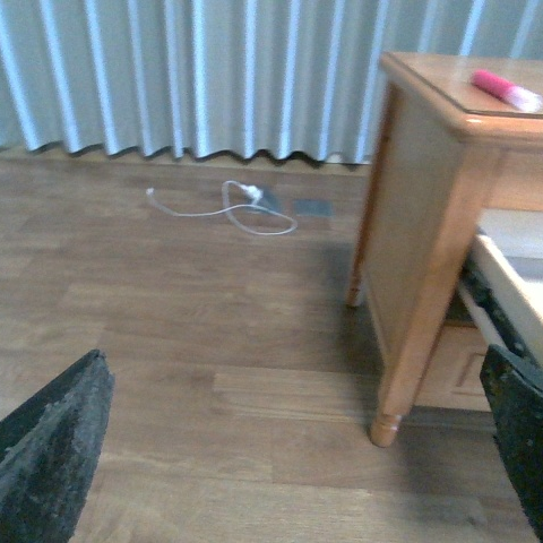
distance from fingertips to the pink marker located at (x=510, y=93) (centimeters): 44.0
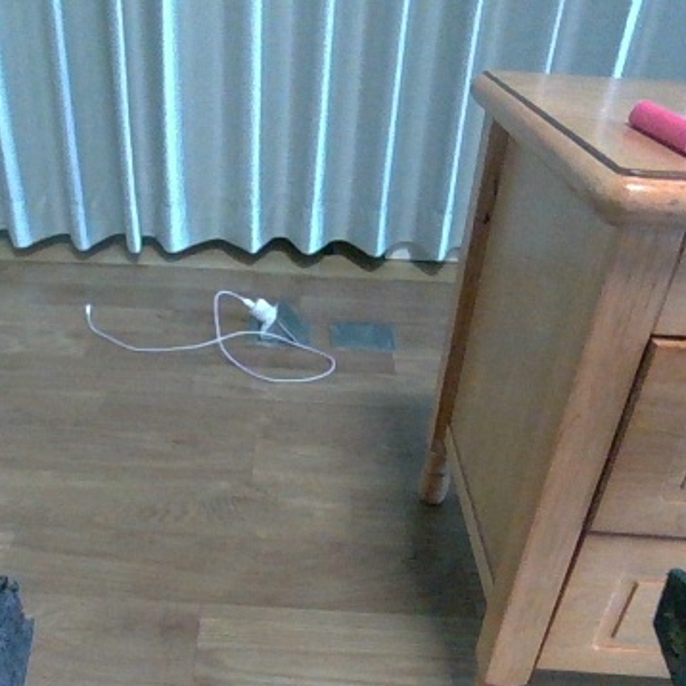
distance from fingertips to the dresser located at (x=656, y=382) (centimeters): 43.8
